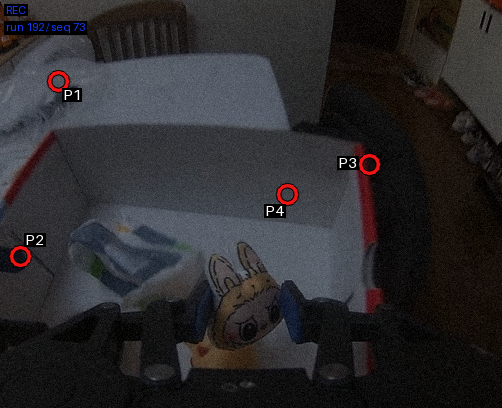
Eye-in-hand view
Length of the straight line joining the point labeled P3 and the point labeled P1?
50.9 centimeters
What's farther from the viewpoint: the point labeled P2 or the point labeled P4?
the point labeled P4
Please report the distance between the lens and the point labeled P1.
40.3 centimeters
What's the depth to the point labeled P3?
33.8 centimeters
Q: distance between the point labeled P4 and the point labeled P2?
22.3 centimeters
